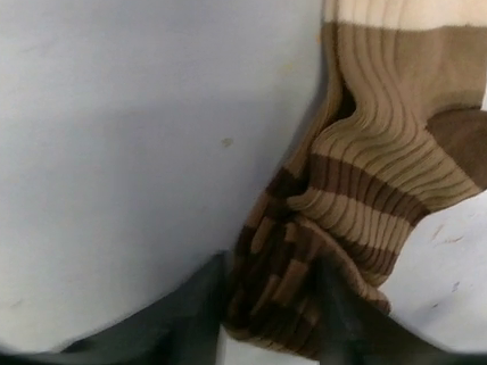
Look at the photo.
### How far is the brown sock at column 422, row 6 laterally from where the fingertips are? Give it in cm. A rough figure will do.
right 5

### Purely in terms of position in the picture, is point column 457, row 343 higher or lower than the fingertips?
lower

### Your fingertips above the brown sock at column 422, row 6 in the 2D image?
no

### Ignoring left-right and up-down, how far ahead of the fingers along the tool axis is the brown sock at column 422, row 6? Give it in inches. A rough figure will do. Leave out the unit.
2

